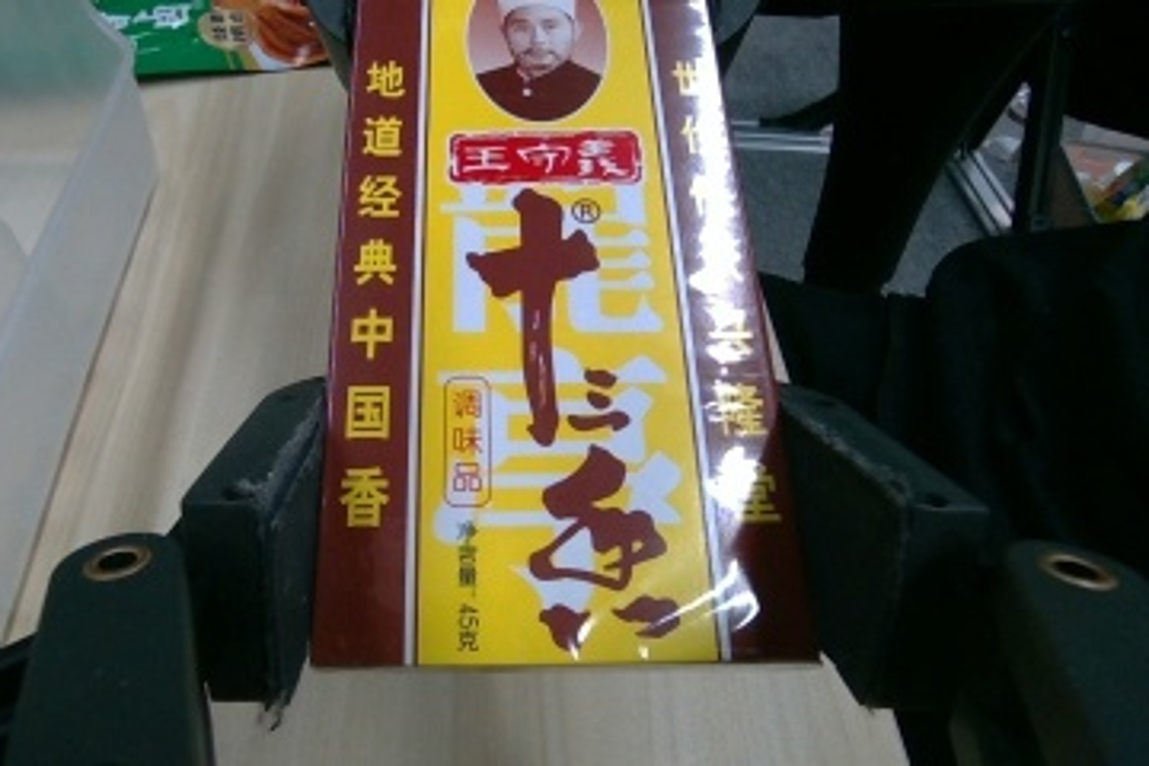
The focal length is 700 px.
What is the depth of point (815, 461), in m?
0.077
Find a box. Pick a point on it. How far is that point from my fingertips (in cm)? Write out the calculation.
Where the fingertips would meet: at (544, 429), depth ≈ 11.4 cm
Box: at (556, 512), depth ≈ 8.0 cm
Forward = object depth - fingertip depth = 8.0 - 11.4 = -3.4 cm
Right of the fingertips ≈ -0.1 cm
Down from the fingertips ≈ 0.7 cm
Distance = sqrt(forward^2 + right^2 + down^2) = sqrt((-3.4)^2 + (-0.1)^2 + 0.7^2) = 3.5 cm
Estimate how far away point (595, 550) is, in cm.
7.9
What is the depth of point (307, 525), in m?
0.076
